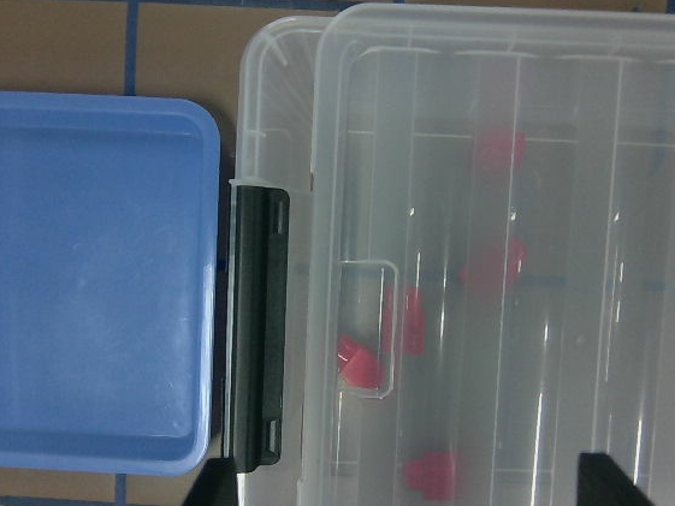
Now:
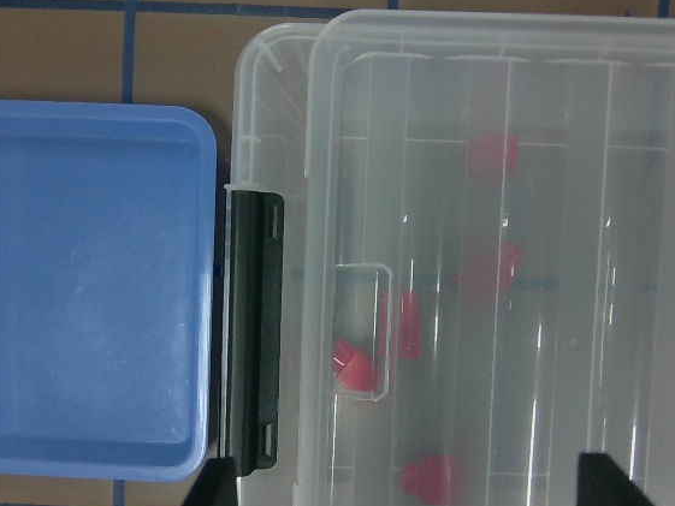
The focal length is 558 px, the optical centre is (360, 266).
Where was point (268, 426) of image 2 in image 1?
[273, 422]
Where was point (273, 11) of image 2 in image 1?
[278, 3]
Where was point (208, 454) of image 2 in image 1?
[210, 451]
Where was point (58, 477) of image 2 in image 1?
[60, 471]
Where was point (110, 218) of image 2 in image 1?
[112, 211]
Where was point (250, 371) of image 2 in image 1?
[256, 368]
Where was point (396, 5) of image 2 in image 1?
out of view
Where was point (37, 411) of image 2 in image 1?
[39, 405]
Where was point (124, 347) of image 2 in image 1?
[126, 342]
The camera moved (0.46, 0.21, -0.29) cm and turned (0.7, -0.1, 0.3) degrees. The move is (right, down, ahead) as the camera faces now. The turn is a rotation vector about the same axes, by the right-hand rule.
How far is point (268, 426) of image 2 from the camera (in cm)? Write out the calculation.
Match in image 1: (273, 422)
Lens distortion: small
With the camera's turn undone = (273, 422) rotated by (-0.7, 0.1, -0.3) degrees = (275, 430)
Parallax in x = 275 - 268 = 7 px, too small to triangulate
Depth by eye: about 34.4 cm
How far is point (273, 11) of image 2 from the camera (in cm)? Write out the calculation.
Match in image 1: (278, 3)
Lens distortion: small
With the camera's turn undone = (278, 3) rotated by (-0.7, 0.1, -0.3) degrees = (278, 12)
Parallax in x = 278 - 273 = 5 px, too small to triangulate
Depth by eye: about 50.5 cm
